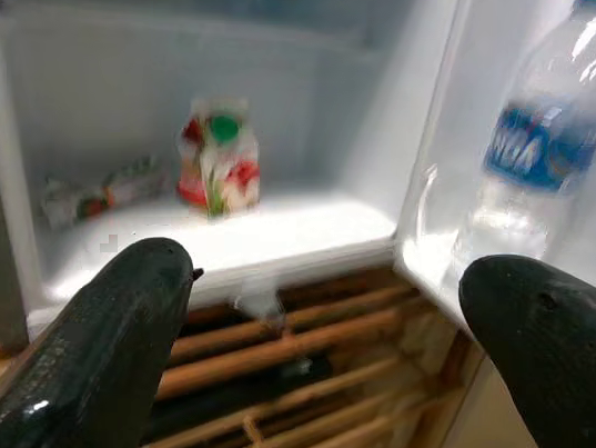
Say the depth of the red-and-green carton at column 219, row 157. Measure in mm. No need to be exact. 446 mm
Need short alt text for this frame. Gripper facing an open fridge
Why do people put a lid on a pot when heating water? A lid traps heat and steam, so the water boils sooner.
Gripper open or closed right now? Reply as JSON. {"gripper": "open"}
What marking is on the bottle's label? The blue label has white lettering on it.
closest to cam between the spot at column 90, row 195 and the spot at pixel column 159, row 347? The spot at pixel column 159, row 347
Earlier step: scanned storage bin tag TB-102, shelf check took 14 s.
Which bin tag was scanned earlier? The scanned bin tag was TB-102.
